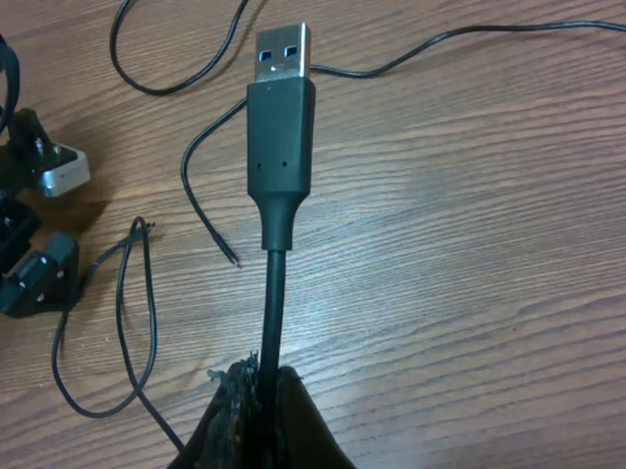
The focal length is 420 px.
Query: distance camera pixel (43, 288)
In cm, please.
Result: Close to 28.1 centimeters.
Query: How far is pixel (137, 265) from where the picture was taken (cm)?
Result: Approximately 36.1 centimeters.
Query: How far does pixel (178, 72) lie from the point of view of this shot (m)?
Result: The depth is 0.405 meters.
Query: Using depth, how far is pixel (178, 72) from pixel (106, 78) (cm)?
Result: I get 7.7 centimeters.
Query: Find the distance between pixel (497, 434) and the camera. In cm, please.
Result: Looks like 31.5 centimeters.
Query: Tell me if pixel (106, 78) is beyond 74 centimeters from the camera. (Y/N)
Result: N
